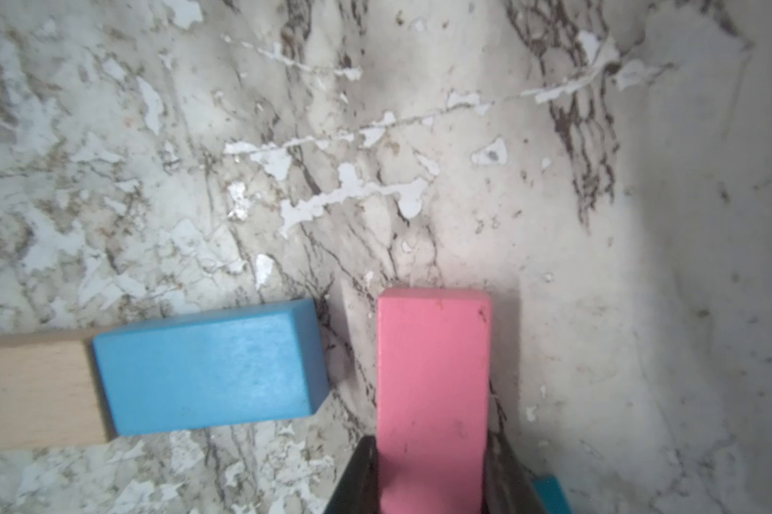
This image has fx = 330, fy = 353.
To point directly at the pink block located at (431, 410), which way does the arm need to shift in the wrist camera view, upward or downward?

up

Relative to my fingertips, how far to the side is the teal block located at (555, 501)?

right: 3.8 centimetres

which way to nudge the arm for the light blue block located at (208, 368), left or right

left

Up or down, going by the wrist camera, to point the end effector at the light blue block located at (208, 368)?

up

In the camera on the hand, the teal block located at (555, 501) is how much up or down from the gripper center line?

down: 1.1 centimetres

